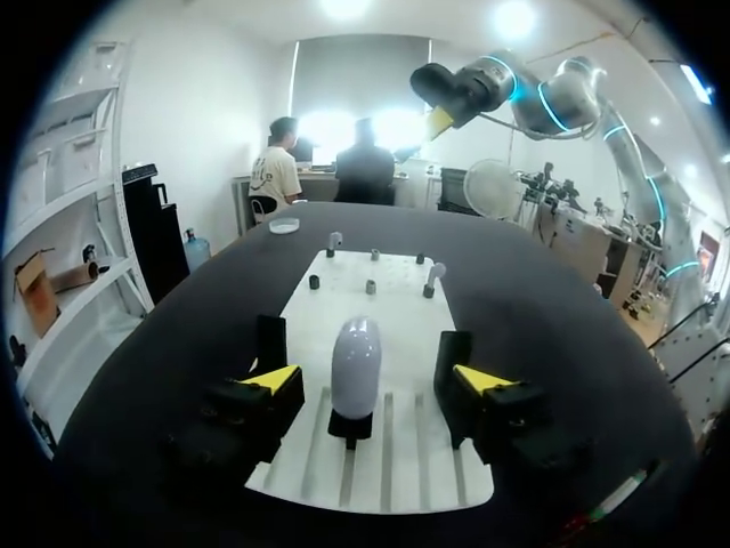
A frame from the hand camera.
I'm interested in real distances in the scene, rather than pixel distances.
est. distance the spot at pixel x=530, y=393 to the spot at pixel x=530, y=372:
12 centimeters
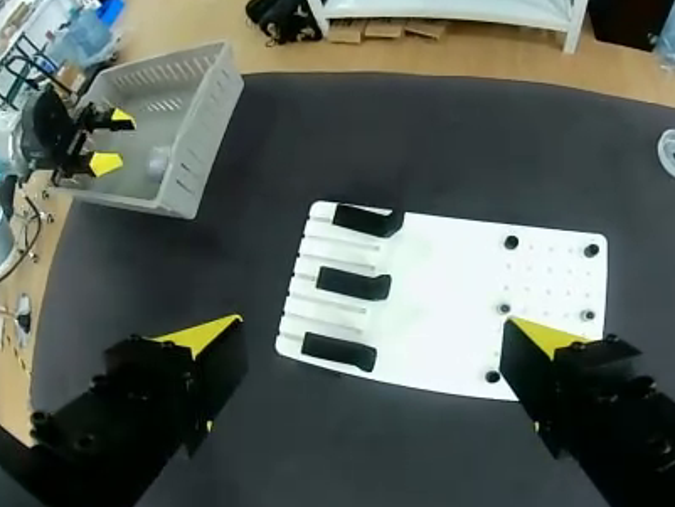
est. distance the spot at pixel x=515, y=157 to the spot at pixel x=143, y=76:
57 centimeters
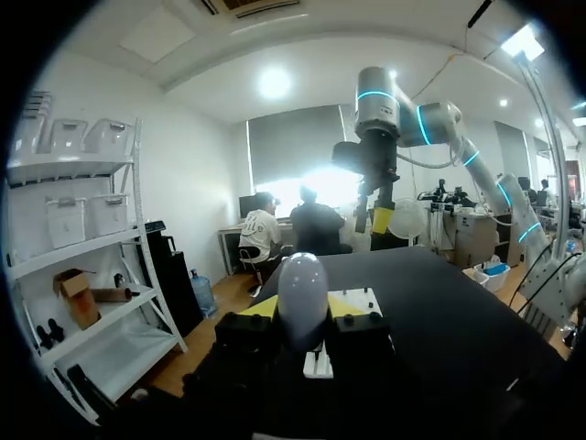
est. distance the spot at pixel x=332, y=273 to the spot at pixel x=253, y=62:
208 centimeters
